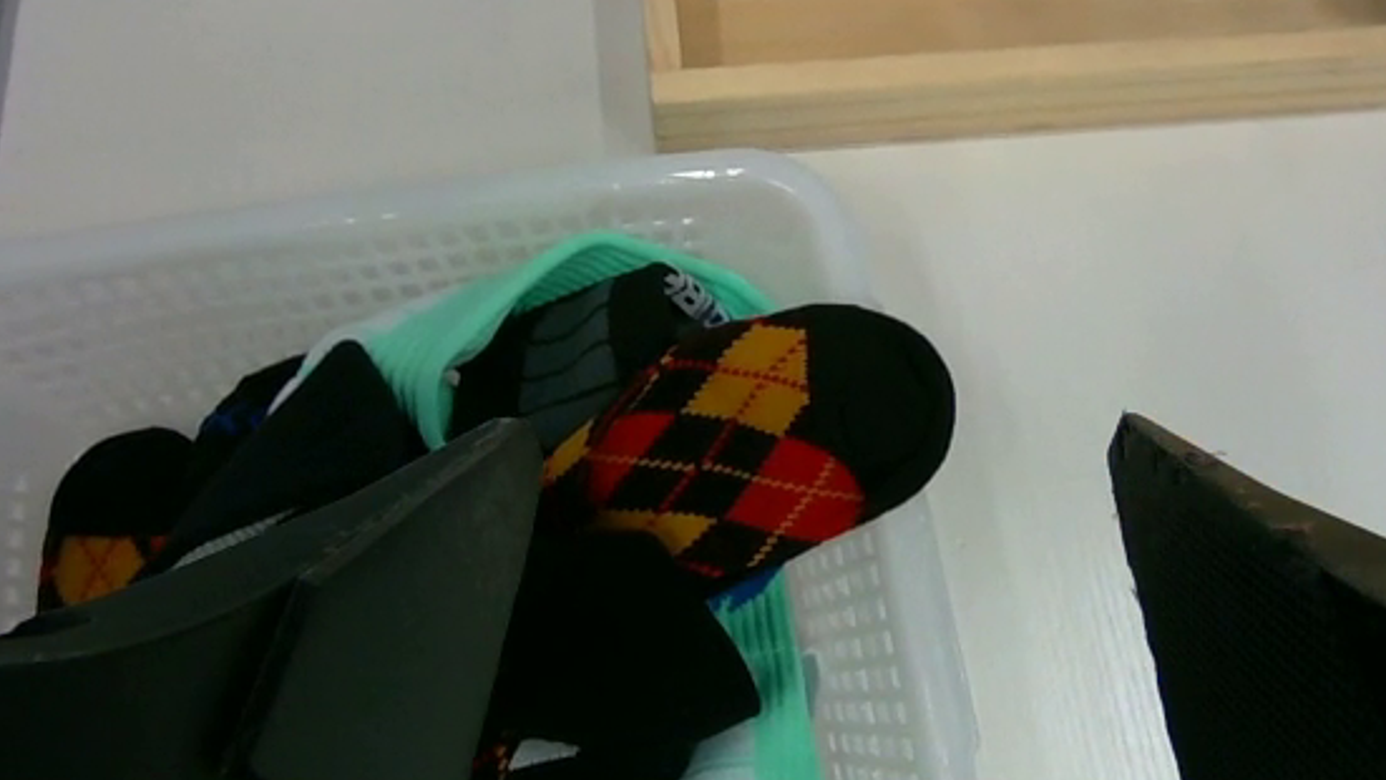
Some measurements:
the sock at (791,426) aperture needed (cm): 7
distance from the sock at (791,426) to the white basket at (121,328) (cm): 23
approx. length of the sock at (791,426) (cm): 12
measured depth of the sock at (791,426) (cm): 30
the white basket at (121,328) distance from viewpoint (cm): 33
